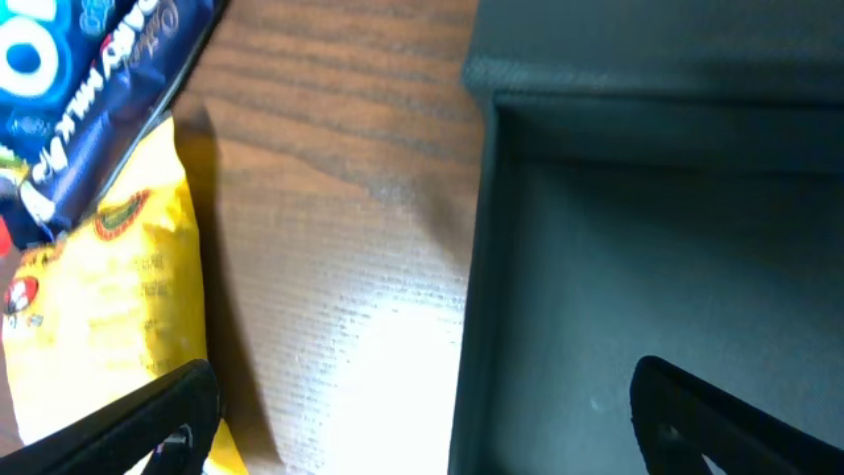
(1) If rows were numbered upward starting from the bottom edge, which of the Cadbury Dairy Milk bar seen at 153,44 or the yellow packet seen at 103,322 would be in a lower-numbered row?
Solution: the yellow packet
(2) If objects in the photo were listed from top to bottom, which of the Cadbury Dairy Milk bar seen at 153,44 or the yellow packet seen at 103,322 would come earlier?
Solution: the Cadbury Dairy Milk bar
